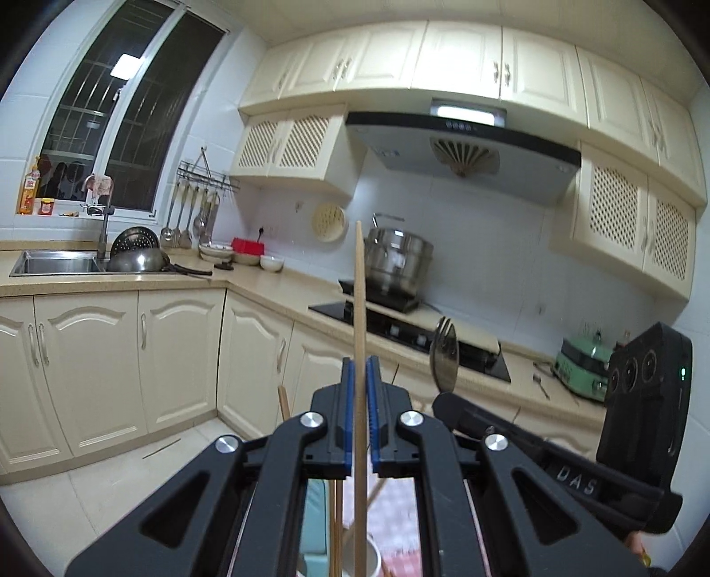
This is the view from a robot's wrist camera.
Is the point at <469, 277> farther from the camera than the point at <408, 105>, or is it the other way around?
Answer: the point at <469, 277>
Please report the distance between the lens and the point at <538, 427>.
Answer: around 0.628 meters
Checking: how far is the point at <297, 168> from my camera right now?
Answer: around 1.252 meters
